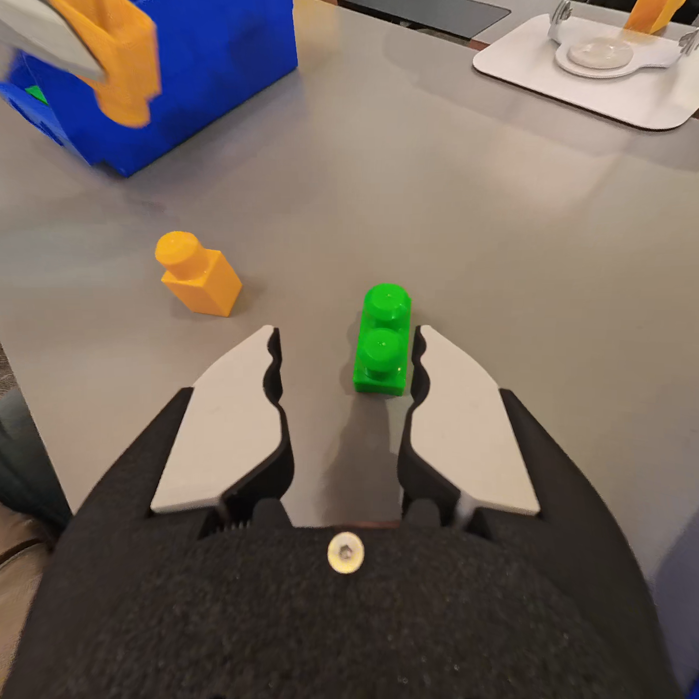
Input: Who's closer to the camera, the spot at pixel (687,680) or the spot at pixel (587,100)?
Output: The spot at pixel (687,680)
Input: how far away is the spot at pixel (675,540) from the camera in this shot
Output: 14 cm
Input: From this vantage point, how far off is the spot at pixel (467,180)?
Output: 27 cm
